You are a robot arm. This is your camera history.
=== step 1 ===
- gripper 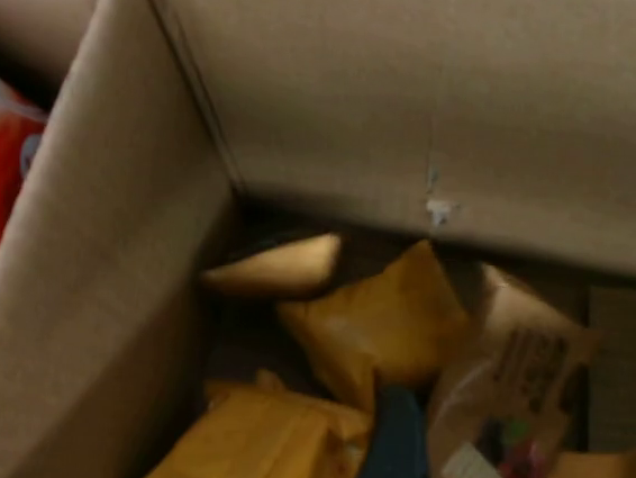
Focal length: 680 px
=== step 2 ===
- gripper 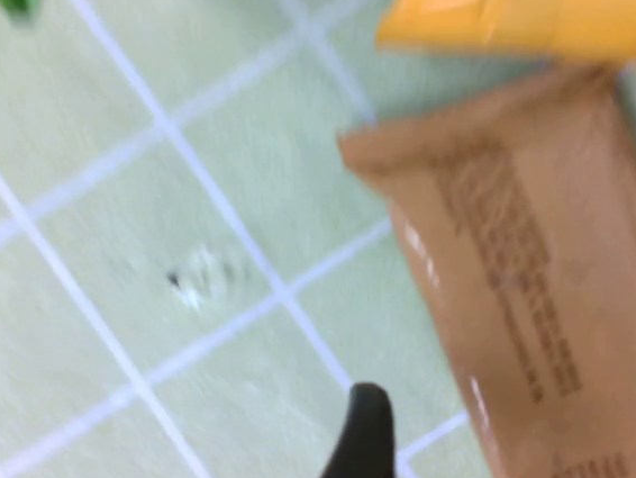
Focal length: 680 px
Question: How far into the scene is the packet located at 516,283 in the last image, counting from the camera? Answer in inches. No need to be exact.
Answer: 6in

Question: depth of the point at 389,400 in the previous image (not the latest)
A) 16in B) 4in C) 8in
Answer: B) 4in

